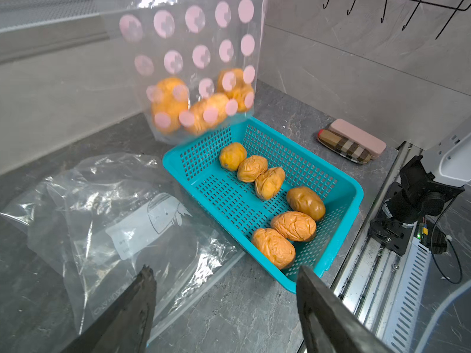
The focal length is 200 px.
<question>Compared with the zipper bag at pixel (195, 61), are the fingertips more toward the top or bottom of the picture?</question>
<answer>Bottom.</answer>
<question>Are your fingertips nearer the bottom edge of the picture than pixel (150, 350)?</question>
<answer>No.</answer>
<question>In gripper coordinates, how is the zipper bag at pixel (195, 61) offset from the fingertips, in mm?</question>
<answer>Left 46 millimeters; up 89 millimeters; forward 271 millimeters.</answer>
